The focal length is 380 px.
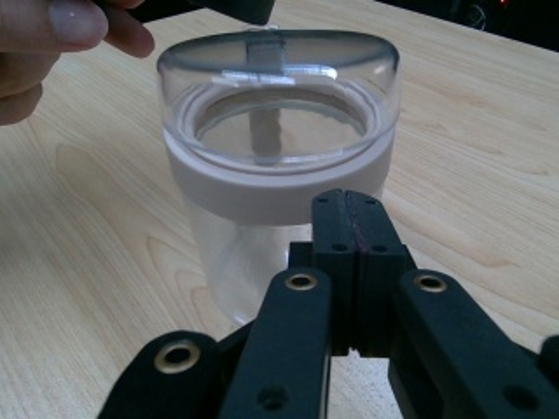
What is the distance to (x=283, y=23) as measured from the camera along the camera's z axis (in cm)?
46.7

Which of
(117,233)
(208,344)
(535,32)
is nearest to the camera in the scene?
(208,344)

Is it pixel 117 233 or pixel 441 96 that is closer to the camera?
pixel 117 233

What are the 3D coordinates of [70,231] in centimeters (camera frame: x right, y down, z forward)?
(-11.7, 1.2, 22.4)

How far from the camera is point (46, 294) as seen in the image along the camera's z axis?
0.634 feet

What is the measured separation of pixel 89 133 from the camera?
297 mm

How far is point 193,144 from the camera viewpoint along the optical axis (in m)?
0.121

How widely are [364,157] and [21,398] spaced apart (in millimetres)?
162

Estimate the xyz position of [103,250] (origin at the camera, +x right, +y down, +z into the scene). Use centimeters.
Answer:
(-9.3, 2.2, 21.2)

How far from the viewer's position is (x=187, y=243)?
214 millimetres

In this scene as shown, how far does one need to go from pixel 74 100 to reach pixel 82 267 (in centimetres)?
19.4

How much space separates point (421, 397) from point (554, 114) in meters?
0.337

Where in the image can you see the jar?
[280, 138]

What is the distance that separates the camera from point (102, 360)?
0.549 ft

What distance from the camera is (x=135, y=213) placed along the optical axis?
9.12 inches

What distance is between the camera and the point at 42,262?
0.208 metres

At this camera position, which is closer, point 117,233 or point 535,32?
point 117,233

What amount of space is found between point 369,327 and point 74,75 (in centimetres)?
39.0
